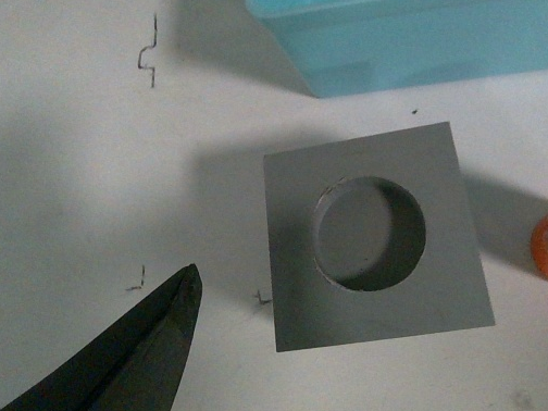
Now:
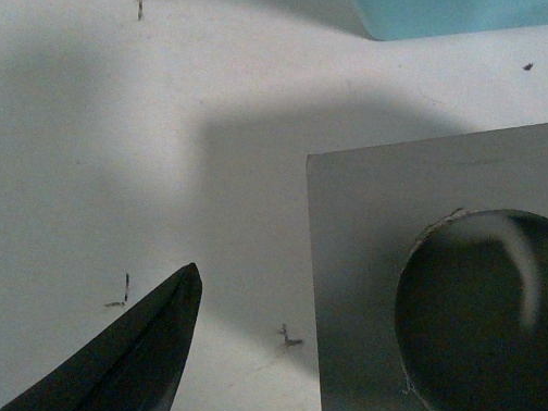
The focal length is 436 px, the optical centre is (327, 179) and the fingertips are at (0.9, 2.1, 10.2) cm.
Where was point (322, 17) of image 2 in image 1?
[282, 84]
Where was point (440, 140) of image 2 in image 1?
[334, 144]
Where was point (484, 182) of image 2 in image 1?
[356, 163]
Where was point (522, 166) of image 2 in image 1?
[375, 154]
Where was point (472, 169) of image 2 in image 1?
[349, 157]
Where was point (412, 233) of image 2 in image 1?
[319, 191]
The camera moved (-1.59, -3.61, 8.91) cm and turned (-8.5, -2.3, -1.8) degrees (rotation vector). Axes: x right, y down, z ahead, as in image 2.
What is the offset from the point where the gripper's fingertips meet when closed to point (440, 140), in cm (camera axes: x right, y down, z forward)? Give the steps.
Match in image 1: (334, 144)
Lens distortion: small
With the camera's turn undone = (334, 144) rotated by (8.5, 2.3, 1.8) degrees = (354, 78)
Parallax in x = 354 - 440 = -86 px
Pixels from centre = 354 - 327 = 27 px
Depth = (focal length × move right - pixels from centre × move ahead) / parallax = (436 × (-1.59) - 27 × 8.91) / (-86) = (-693.24 - 240.57) / (-86) = -933.81 / (-86) = 10.9 cm
Right of the camera = (x - centre x) × depth / focal length = (440 - 327) × 10.9 / 436 = 2.8 cm
Down from the camera = (y - centre y) × depth / focal length = (140 - 179) × 10.9 / 436 = -1.0 cm
Offset = (right, down, depth) - fingertips = (2.8, -1.0, 10.9) - (0.9, 2.1, 10.2) = (1.9, -3.1, 0.7) cm
Would closing now pinch that exact spot? no
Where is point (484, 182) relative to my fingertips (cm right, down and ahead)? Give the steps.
Match in image 1: (356, 163)
Lens distortion: small
With the camera's turn undone = (356, 163) rotated by (8.5, 2.3, 1.8) degrees = (376, 98)
Parallax in x = 376 - 484 = -108 px
Pixels from centre = 376 - 327 = 49 px
Depth = (focal length × move right - pixels from centre × move ahead) / parallax = (436 × (-1.59) - 49 × 8.91) / (-108) = (-693.24 - 436.59) / (-108) = -1129.83 / (-108) = 10.5 cm
Right of the camera = (x - centre x) × depth / focal length = (484 - 327) × 10.5 / 436 = 3.8 cm
Down from the camera = (y - centre y) × depth / focal length = (182 - 179) × 10.5 / 436 = 0.1 cm
Offset = (right, down, depth) - fingertips = (3.8, 0.1, 10.5) - (0.9, 2.1, 10.2) = (2.9, -2.0, 0.3) cm
Would closing now pinch that exact spot? maybe
